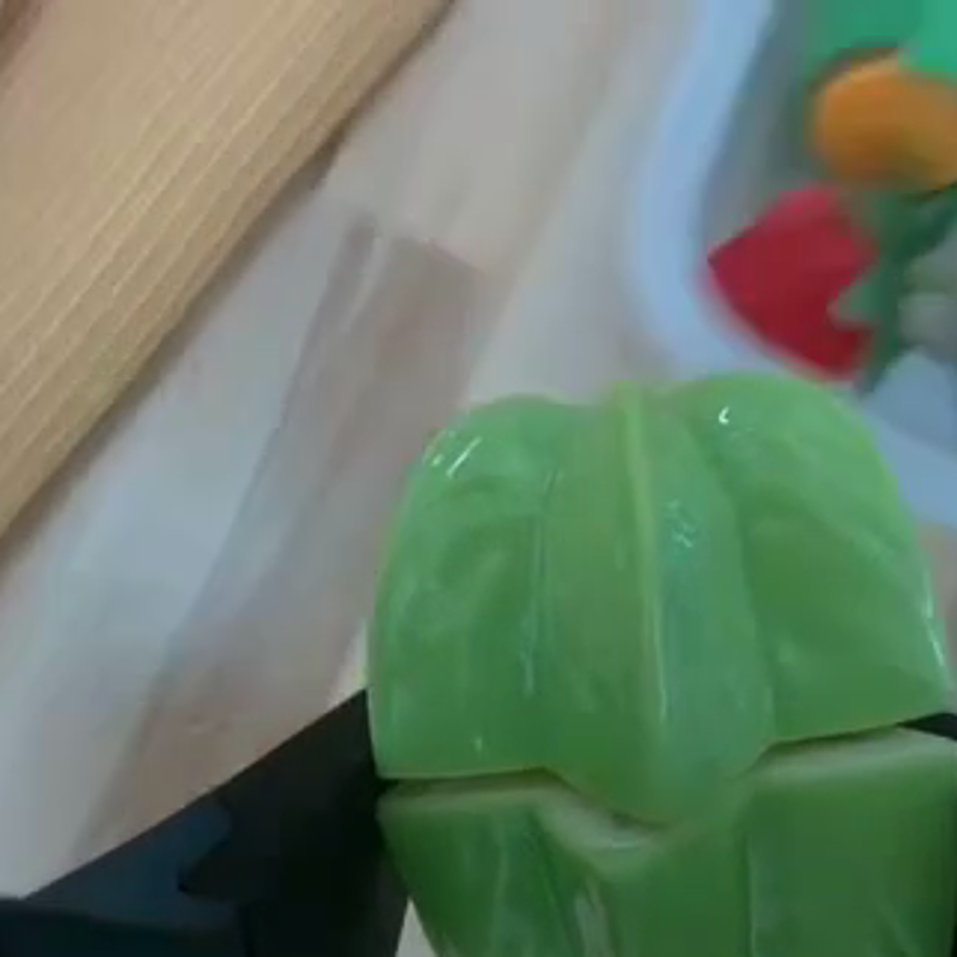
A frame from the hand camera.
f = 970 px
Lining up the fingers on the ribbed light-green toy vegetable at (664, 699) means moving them zero centimetres right and two centimetres up.
